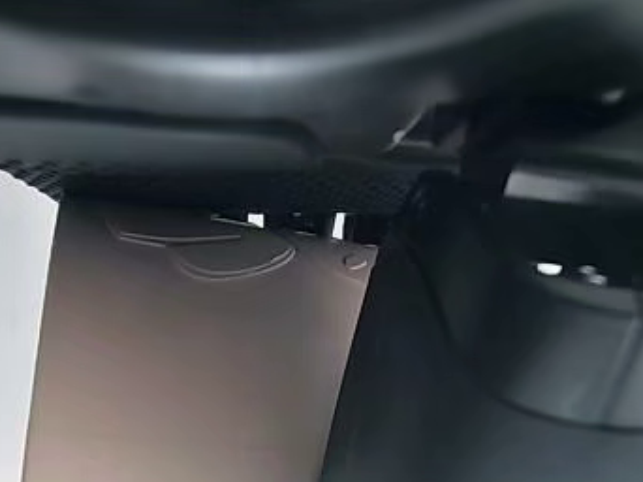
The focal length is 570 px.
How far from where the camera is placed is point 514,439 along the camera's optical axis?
0.193ft

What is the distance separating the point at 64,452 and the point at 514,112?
0.252 feet

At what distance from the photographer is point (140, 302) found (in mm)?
93

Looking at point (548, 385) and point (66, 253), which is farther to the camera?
point (66, 253)

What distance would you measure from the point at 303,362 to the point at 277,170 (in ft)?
0.119

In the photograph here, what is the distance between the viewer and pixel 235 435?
0.089 meters

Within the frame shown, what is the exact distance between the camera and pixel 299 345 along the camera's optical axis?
9.6cm

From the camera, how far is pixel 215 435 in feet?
0.291

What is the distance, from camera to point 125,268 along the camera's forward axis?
0.306 feet

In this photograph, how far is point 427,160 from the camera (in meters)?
0.068

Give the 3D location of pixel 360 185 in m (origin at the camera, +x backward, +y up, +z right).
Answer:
(-0.081, 0.007, 0.005)

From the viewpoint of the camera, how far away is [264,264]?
10.1 centimetres

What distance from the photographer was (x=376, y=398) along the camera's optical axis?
70 millimetres

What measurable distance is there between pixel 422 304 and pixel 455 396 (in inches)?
0.42

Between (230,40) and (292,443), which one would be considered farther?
(292,443)

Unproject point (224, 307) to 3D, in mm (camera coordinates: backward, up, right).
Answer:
(-97, -12, -17)

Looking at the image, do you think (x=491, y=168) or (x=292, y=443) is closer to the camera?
(x=491, y=168)

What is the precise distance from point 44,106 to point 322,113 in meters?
0.030

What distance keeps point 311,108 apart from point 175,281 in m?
0.044

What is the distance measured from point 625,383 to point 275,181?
49mm

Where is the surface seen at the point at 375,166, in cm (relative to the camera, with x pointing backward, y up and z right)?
(-7.2, 0.9, 0.6)
